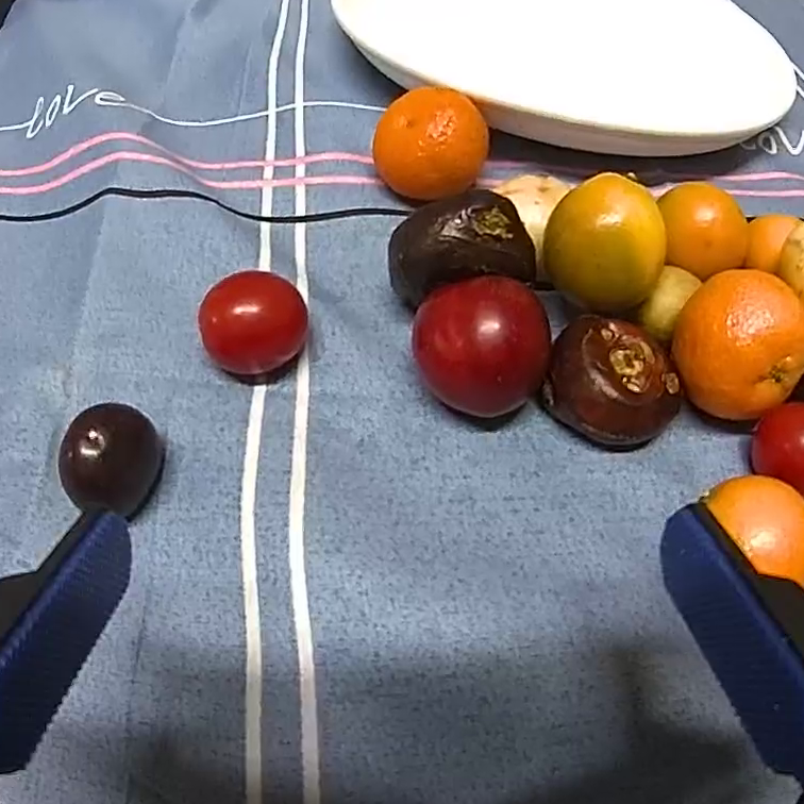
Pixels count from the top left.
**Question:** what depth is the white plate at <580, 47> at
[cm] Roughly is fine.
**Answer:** The camera sees the white plate at <580, 47> at a depth of 34 cm.

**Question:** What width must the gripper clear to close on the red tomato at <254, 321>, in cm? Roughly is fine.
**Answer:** To grasp the red tomato at <254, 321>, the gripper must open about 3 cm.

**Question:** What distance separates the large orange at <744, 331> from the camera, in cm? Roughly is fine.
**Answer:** The camera sees the large orange at <744, 331> at a depth of 16 cm.

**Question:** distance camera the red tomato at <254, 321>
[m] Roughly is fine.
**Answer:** The distance between the lens and the red tomato at <254, 321> is 0.19 m.

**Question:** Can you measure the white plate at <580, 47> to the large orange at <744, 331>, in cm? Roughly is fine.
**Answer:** As the crow flies, the white plate at <580, 47> to the large orange at <744, 331> is 24 cm.

